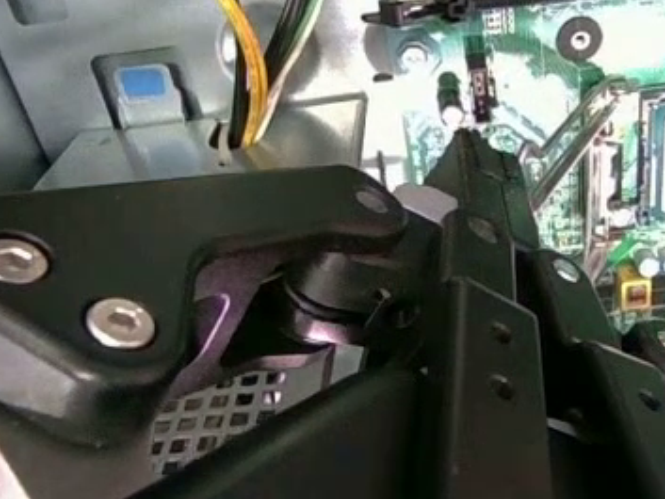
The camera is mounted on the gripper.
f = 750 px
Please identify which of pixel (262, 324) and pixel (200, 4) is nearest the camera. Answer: pixel (262, 324)
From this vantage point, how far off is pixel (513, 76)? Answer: 19.5 centimetres
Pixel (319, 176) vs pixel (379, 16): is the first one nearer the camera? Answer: yes
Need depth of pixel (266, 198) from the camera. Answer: 10.3 centimetres
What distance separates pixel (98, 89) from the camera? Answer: 22.1 centimetres
